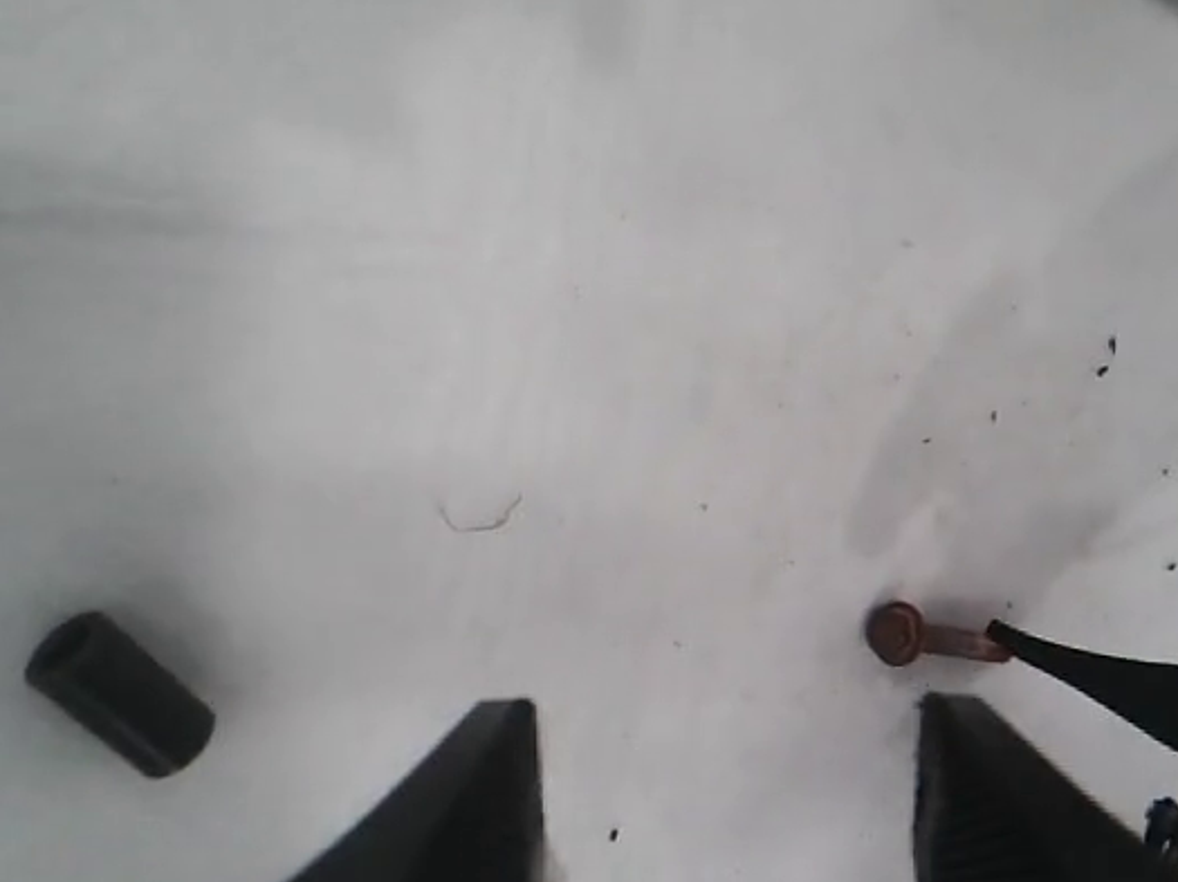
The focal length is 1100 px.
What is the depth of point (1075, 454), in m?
0.402
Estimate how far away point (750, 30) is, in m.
0.270
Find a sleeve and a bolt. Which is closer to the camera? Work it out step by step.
Sleeve: at (120, 694), depth ≈ 22.6 cm
Bolt: at (916, 634), depth ≈ 36.2 cm
Comparison: 22.6 < 36.2
Answer: sleeve
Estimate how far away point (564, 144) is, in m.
0.254
